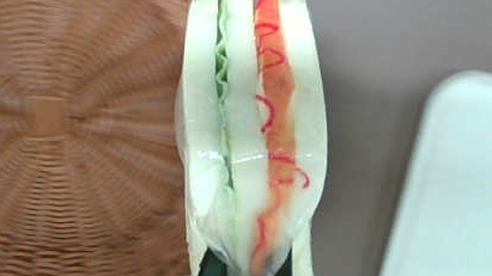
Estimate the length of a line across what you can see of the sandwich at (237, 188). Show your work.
Actual size ≈ 4.3 cm
Edges: (186, 193), (324, 180)
Apparent size = sqrt((324 - 186)^2 + (193 - 180)^2) = 139 px
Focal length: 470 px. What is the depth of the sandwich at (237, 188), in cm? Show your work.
Distance from the camera = focal length * actual size / apparent size = 470 * 4.3 / 139 = 14.5 cm
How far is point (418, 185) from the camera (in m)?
0.353
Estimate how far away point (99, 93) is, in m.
0.333
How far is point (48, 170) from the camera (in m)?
0.347
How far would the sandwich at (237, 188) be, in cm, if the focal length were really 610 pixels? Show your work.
Distance from the camera = focal length * actual size / apparent size = 610 * 4.3 / 139 = 18.9 cm
